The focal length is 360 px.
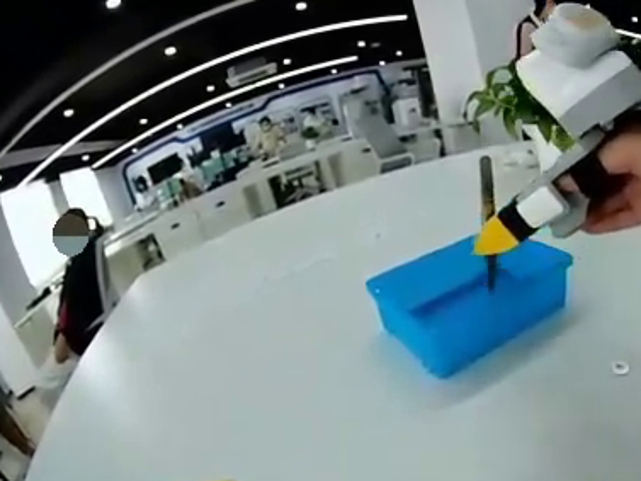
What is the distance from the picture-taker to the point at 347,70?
5092 mm

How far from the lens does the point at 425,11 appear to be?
2.956 m

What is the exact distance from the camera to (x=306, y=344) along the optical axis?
384 mm

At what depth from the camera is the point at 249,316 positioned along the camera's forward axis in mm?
503

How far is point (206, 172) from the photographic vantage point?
5106mm

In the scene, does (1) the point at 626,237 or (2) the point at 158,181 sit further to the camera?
(2) the point at 158,181

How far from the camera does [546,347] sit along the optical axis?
0.812 feet

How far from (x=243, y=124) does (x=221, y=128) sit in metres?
0.348

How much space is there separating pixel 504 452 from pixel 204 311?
0.512 metres

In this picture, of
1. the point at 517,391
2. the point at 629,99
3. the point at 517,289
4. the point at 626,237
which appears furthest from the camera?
the point at 626,237

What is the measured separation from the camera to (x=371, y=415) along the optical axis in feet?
0.837

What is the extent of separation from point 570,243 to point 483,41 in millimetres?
2875

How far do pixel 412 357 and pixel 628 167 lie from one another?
0.238 metres

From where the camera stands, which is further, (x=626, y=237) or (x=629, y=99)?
(x=626, y=237)

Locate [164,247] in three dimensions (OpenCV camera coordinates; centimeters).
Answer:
(-121.5, -0.1, 259.7)

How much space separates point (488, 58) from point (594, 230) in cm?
302.7

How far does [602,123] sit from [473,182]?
0.659 m

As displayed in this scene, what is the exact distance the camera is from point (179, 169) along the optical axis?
4.930 meters

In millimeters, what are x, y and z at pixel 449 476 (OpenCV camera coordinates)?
(76, 148, 179)

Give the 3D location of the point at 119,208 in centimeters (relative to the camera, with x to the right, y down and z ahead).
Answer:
(-342.6, -70.3, 540.8)

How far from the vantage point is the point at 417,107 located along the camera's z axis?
336.2 centimetres

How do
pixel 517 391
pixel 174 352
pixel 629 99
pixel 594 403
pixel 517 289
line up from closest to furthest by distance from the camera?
pixel 629 99
pixel 594 403
pixel 517 391
pixel 517 289
pixel 174 352

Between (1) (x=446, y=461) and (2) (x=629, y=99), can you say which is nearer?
(2) (x=629, y=99)
